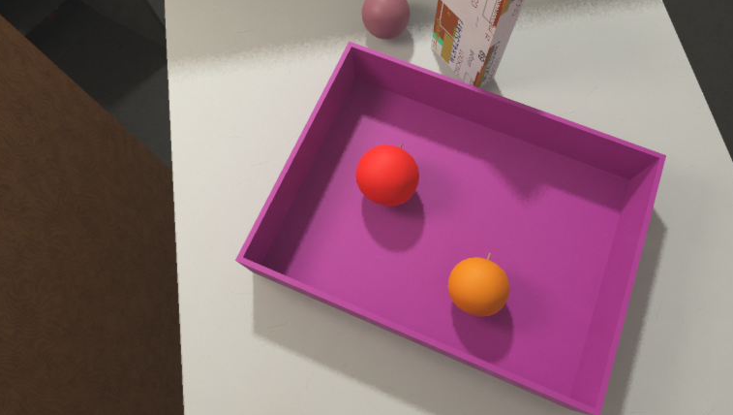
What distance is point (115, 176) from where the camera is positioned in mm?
1206

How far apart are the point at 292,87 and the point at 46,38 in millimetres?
1642

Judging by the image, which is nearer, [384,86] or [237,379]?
[237,379]

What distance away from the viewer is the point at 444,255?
23.41 inches

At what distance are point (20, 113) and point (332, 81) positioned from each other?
65.2cm

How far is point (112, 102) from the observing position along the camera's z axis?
174.7 centimetres

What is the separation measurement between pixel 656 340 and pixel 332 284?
38.6 cm

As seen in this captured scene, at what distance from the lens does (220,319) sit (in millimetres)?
583

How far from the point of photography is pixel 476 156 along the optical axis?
632mm

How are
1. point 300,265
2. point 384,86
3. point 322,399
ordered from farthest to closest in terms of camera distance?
point 384,86, point 300,265, point 322,399

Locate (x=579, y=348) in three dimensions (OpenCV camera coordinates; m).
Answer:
(0.246, 0.163, 0.557)

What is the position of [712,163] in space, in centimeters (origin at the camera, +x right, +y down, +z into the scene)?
(45.4, -5.8, 62.3)

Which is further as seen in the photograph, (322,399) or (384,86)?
(384,86)

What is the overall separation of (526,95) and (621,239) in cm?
22.9

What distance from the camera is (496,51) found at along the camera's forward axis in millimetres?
594

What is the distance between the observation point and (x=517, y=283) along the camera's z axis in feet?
1.908

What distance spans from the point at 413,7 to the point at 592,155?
0.331 meters

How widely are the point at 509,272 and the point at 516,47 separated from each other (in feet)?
1.068

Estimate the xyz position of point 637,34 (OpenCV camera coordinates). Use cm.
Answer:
(39.1, -24.9, 68.5)

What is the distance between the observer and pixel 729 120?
1.658 metres

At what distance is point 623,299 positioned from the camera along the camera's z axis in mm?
503

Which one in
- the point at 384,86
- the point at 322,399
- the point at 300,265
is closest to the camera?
the point at 322,399
